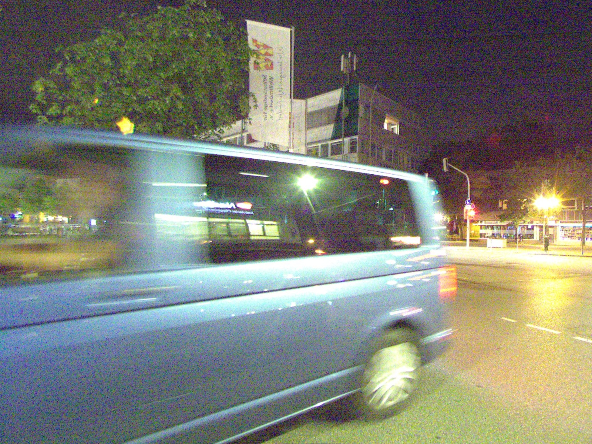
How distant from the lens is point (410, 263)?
9.37ft

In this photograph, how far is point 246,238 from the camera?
81.8 inches

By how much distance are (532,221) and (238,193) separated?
55710 mm

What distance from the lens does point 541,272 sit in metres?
12.5

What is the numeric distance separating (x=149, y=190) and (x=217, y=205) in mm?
436

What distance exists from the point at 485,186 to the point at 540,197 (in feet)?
84.6

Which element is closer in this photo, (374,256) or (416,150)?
(374,256)

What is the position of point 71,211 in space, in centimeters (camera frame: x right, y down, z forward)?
(-97, -4, 165)

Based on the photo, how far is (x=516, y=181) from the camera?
42126 mm

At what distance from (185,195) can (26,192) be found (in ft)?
2.82

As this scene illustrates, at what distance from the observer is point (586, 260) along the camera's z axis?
57.1 feet

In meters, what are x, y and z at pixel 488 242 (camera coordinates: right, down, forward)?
(14.23, 1.47, 26.02)

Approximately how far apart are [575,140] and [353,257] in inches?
1821

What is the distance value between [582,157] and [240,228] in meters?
57.6

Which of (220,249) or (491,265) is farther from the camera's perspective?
(491,265)

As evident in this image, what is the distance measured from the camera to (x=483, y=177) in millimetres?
52170

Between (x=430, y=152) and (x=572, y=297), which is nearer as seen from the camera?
(x=572, y=297)

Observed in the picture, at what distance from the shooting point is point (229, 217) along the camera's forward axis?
79.3 inches

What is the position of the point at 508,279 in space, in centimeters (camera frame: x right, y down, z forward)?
(636, 165, 1050)

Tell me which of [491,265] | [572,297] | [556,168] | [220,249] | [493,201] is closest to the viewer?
[220,249]

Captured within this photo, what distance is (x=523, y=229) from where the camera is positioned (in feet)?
161

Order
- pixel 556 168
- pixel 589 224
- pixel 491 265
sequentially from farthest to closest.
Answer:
pixel 589 224, pixel 556 168, pixel 491 265

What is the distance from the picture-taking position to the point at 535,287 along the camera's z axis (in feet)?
29.6
